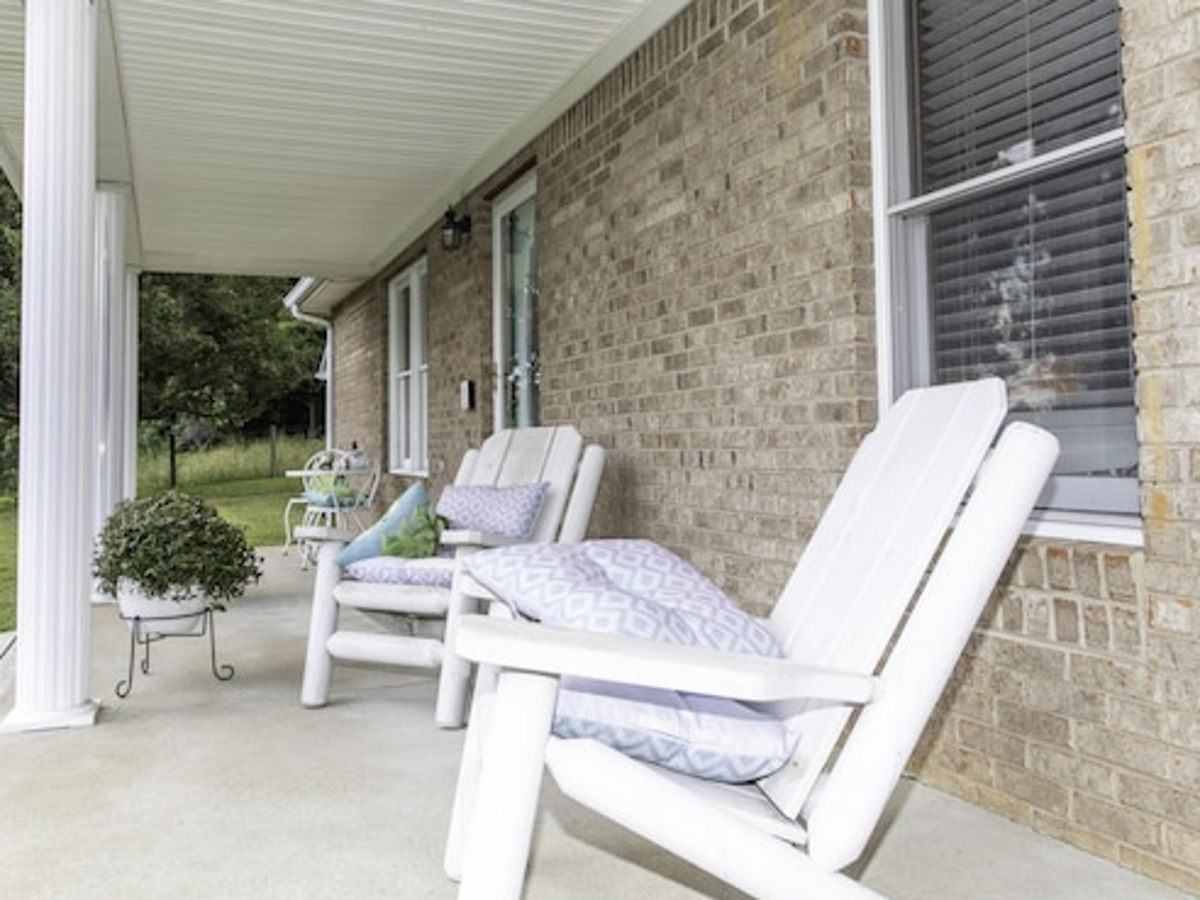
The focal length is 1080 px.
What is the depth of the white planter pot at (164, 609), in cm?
382.6
